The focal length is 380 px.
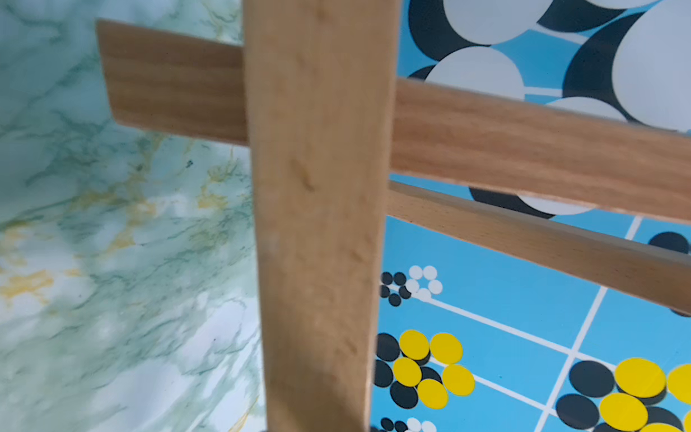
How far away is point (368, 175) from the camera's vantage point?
0.206ft

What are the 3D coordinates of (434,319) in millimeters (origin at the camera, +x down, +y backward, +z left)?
(88, -347, -78)

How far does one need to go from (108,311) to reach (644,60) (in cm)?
34.2

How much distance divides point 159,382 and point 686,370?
344 mm

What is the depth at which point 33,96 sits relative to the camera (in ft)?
0.28

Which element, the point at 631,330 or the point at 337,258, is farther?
the point at 631,330

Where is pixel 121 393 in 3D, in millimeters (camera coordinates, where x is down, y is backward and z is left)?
(65, -133, 88)

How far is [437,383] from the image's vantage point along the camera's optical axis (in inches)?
13.93

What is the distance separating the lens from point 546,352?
317 millimetres

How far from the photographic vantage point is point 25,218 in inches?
3.57

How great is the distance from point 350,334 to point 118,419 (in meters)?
0.12

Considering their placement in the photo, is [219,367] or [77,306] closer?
[77,306]

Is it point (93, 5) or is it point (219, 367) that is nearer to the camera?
point (93, 5)

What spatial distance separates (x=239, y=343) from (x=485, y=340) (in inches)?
8.78

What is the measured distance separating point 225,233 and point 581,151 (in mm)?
135

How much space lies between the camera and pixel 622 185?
0.284 ft

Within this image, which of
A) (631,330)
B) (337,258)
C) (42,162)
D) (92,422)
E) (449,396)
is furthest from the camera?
(449,396)

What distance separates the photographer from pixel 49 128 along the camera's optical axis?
0.09 meters

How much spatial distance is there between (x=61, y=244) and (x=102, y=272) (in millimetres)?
17

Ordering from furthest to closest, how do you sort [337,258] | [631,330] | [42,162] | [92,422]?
1. [631,330]
2. [92,422]
3. [42,162]
4. [337,258]

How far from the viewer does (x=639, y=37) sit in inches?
11.01

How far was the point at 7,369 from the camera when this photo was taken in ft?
0.31

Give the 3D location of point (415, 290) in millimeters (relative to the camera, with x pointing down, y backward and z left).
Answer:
(64, -350, -62)
